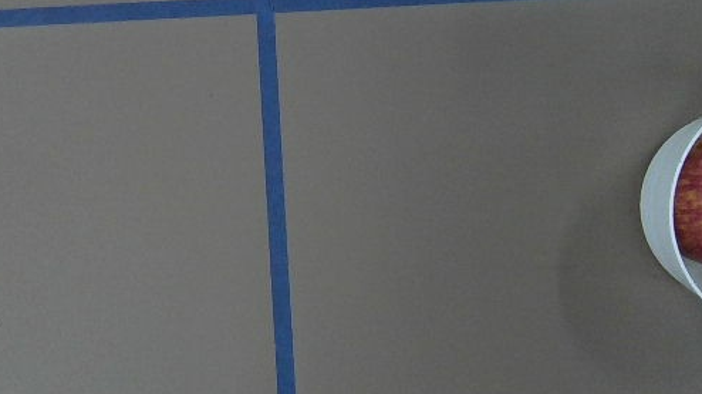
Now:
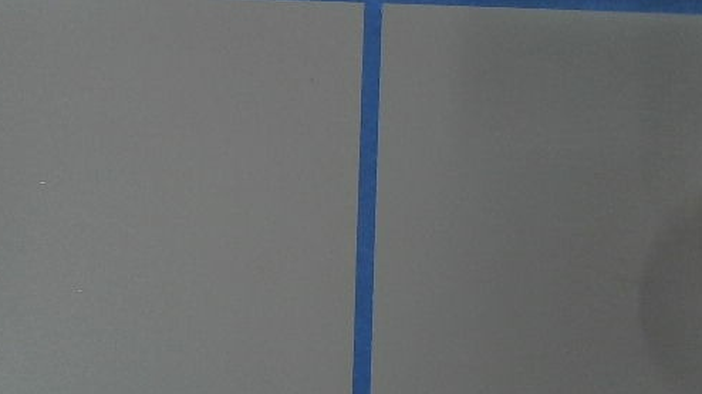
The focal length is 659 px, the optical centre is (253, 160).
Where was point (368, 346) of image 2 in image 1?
[290, 354]
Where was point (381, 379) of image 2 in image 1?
[306, 385]
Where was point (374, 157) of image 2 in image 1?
[279, 166]
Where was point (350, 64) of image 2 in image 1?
[247, 77]
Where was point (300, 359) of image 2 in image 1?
[224, 373]
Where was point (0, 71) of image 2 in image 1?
out of view
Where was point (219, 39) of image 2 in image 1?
[115, 63]
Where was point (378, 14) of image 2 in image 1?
[271, 24]
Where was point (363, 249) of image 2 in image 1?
[276, 259]
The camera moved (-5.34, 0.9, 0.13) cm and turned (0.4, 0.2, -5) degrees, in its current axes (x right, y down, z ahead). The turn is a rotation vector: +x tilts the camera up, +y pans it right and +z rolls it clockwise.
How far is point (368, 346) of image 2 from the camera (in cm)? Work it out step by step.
Same point in image 1: (290, 354)
Lens distortion: small
Corrected for the turn = (290, 354) rotated by (-0.4, -0.2, 5) degrees = (270, 361)
Shift in x = 270 − 368 = -98 px
Pixels from centre = 270 − 253 = 17 px
Depth = (focal length × move right − pixels from centre × move ahead) / shift = (659 × (-5.34) − 17 × 0.13) / (-98) = (-3519.06 − 2.21) / (-98) = -3521.27 / (-98) = 35.9 cm
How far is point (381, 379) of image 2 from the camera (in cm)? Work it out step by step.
Same point in image 1: (306, 385)
Lens distortion: small
Corrected for the turn = (306, 385) rotated by (-0.4, -0.2, 5) degrees = (284, 394)
Shift in x = 284 − 381 = -97 px
Pixels from centre = 284 − 253 = 31 px
Depth = (focal length × move right − pixels from centre × move ahead) / shift = (659 × (-5.34) − 31 × 0.13) / (-97) = (-3519.06 − 4.03) / (-97) = -3523.09 / (-97) = 36.3 cm
